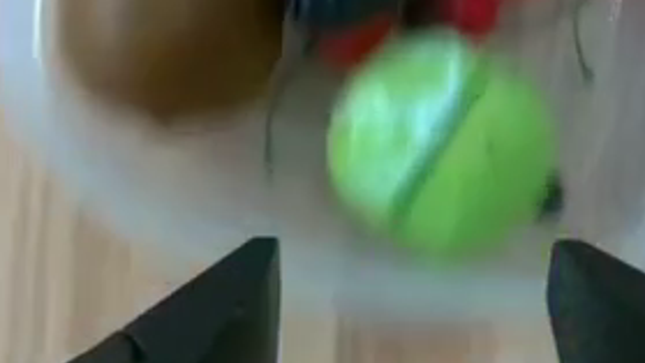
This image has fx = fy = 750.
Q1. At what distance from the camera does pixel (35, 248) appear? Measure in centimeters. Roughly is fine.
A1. 21 centimetres.

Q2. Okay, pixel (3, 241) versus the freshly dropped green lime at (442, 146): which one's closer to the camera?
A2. The freshly dropped green lime at (442, 146).

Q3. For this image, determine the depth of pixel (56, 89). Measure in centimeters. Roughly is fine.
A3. 21 centimetres.

